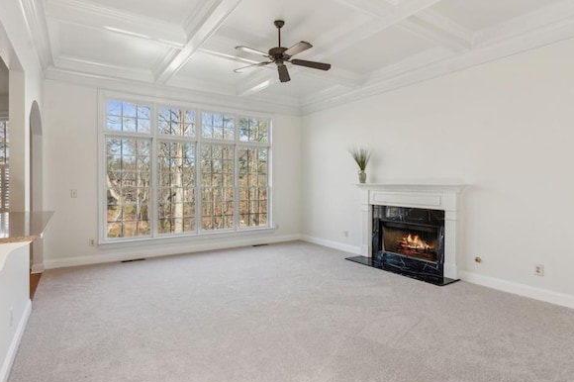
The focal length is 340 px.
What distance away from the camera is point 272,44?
4.22 m

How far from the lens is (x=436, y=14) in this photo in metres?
3.60

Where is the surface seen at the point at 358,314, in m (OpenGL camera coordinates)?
(0.67, -1.16, -3.23)

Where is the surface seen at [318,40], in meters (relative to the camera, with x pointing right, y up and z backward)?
(0.37, 1.80, -4.12)

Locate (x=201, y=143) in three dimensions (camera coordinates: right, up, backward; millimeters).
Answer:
(-1534, 857, -6077)

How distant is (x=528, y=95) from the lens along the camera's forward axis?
12.6 ft

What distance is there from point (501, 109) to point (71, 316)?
16.5ft

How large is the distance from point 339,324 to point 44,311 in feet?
9.14

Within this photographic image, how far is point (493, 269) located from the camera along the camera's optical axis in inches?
163

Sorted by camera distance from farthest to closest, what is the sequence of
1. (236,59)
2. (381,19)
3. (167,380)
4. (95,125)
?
1. (95,125)
2. (236,59)
3. (381,19)
4. (167,380)

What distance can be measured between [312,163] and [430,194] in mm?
2729

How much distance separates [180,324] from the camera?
2.97 m

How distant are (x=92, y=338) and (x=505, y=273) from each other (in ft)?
14.1

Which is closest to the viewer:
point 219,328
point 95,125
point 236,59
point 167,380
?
point 167,380

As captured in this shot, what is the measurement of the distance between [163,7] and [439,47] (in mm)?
3291

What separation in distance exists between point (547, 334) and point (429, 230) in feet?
6.75

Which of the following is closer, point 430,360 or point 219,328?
point 430,360

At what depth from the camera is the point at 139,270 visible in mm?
4698

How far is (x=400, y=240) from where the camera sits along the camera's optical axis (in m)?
5.24

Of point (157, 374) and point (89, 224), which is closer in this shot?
point (157, 374)

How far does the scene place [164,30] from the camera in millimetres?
3776

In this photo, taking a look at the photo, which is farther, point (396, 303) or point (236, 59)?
point (236, 59)

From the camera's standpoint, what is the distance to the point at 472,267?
434 centimetres
